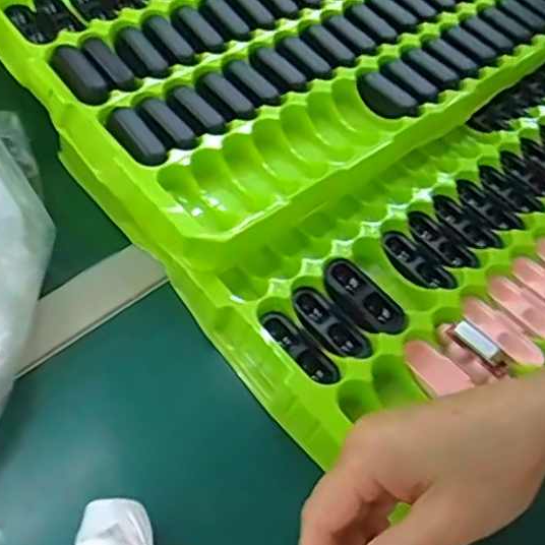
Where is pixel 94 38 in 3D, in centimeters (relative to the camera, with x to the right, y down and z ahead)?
(-14.9, -19.5, 48.7)

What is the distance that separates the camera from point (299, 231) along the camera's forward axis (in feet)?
1.586

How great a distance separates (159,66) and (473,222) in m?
0.286

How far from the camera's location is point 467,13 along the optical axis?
62.0 centimetres

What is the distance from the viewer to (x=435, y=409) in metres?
0.275

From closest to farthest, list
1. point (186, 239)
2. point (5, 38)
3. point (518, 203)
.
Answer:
point (186, 239)
point (5, 38)
point (518, 203)

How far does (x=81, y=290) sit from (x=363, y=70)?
0.311 metres

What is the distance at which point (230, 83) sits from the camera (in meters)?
0.497

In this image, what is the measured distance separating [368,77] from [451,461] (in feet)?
1.238

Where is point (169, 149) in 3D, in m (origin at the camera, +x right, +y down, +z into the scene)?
(-0.078, -0.092, 0.450)

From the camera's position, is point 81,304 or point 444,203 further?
point 444,203

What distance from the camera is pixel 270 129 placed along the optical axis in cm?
49.1

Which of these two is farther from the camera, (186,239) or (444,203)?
(444,203)

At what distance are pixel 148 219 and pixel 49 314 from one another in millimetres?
104

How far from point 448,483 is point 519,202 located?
33.1cm

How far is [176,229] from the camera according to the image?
0.407m

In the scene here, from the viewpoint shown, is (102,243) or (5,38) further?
(102,243)

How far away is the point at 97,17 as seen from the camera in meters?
0.498

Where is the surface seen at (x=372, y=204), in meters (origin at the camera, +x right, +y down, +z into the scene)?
(0.084, -0.058, 0.522)

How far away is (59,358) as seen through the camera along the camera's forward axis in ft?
1.412

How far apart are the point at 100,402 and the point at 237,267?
0.134 metres

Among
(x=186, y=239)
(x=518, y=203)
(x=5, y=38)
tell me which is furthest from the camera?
(x=518, y=203)

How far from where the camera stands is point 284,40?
1.776 ft
